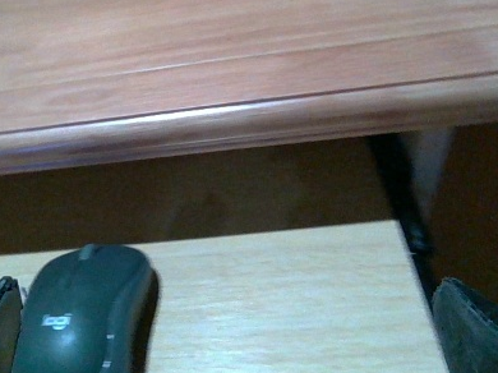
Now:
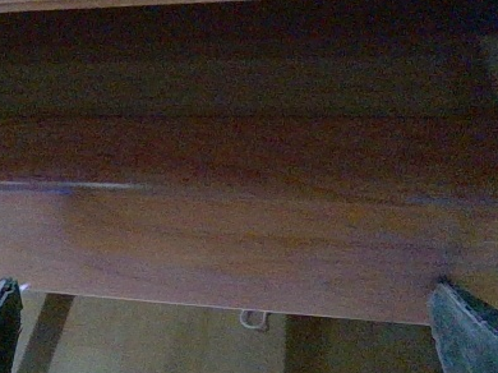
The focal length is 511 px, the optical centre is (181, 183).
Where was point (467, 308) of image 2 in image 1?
on the gripper
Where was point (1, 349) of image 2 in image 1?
on the gripper
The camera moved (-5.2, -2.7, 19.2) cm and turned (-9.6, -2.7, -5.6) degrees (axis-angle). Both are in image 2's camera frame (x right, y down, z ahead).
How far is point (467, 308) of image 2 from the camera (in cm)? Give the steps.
In image 1: it moves with the camera, so can't triangulate
Estimated depth: about 8.9 cm
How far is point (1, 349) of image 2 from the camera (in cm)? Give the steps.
In image 1: it moves with the camera, so can't triangulate
Estimated depth: about 9.0 cm
